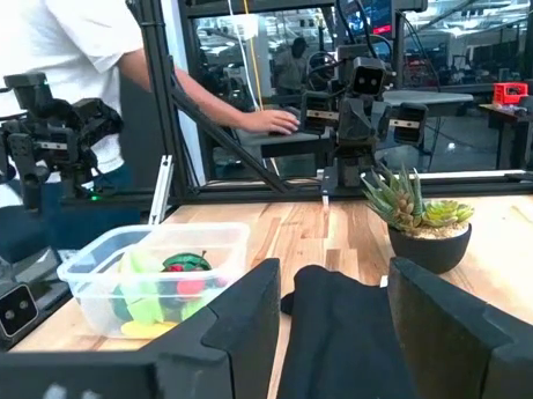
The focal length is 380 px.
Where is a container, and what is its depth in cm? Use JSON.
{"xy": [133, 298], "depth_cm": 35.1}
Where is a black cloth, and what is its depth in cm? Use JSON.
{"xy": [347, 377], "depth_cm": 30.4}
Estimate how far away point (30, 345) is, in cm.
38.2
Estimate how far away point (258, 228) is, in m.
0.65
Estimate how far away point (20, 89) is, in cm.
66.2
